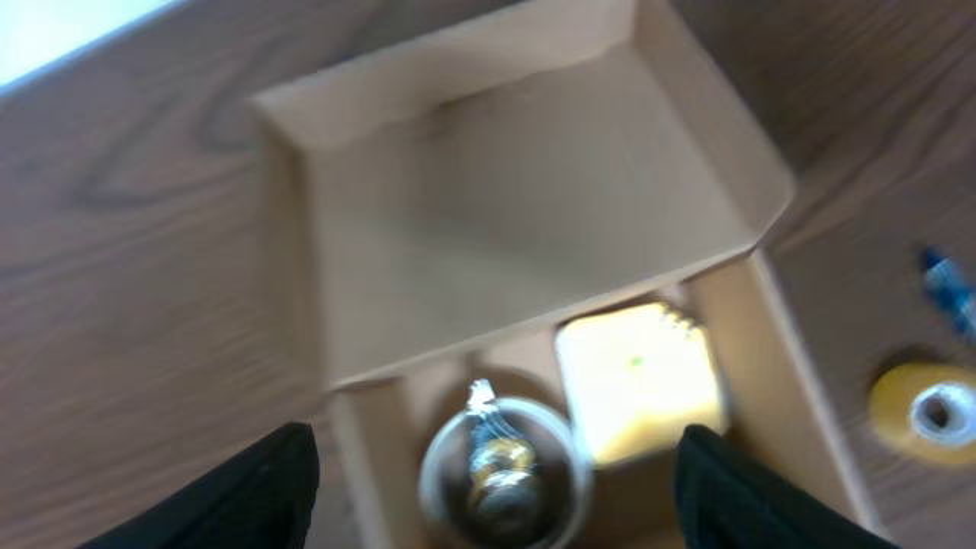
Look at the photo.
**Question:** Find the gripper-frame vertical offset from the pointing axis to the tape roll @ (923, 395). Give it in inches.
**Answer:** down: 4.2 inches

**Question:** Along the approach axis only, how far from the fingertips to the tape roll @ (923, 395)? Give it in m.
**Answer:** 0.144 metres

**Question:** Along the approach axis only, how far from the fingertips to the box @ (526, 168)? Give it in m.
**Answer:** 0.162 metres

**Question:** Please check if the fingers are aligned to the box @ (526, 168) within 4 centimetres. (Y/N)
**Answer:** Y

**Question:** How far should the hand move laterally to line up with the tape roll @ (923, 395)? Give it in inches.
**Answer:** right: 9.4 inches

